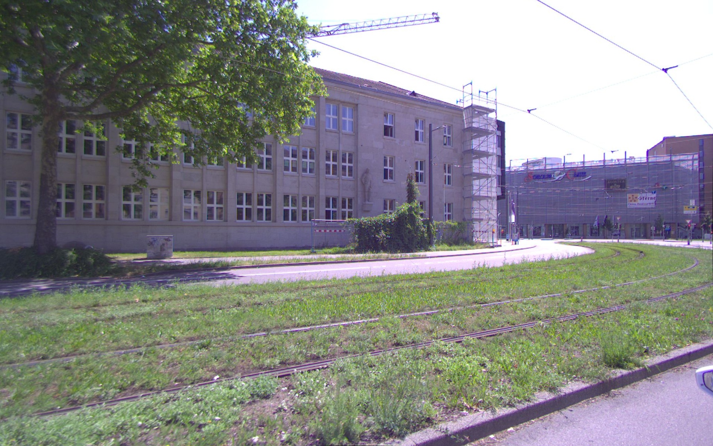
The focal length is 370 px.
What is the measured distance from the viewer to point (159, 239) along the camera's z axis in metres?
18.0

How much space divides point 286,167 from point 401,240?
9907 mm

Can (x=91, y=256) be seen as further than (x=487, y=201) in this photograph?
No

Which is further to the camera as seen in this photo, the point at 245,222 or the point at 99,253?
the point at 245,222

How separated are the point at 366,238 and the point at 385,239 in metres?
1.30

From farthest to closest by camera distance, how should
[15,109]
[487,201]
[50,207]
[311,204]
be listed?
1. [487,201]
2. [311,204]
3. [15,109]
4. [50,207]

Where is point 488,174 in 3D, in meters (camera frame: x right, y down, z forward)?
(12.12, -4.60, 34.21)

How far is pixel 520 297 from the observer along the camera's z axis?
22.6 ft

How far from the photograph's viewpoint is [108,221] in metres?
21.2

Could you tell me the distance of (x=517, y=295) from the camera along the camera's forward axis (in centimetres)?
720

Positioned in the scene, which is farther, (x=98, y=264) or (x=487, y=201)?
(x=487, y=201)

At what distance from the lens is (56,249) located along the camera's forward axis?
12.3m

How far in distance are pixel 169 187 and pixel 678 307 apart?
79.6 ft

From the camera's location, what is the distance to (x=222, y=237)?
24159 mm

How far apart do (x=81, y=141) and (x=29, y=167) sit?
2.75m

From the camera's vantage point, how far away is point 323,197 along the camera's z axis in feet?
91.6

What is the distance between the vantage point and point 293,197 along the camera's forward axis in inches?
1271

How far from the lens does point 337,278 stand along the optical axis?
31.5 ft

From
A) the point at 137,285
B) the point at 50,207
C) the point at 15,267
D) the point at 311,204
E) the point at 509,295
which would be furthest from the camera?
the point at 311,204

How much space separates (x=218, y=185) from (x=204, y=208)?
1.76 m

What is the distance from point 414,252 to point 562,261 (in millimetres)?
7771

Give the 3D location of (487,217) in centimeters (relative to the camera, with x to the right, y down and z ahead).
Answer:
(1188, -71, 3397)

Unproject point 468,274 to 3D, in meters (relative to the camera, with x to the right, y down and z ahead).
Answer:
(3.13, 1.34, 10.50)
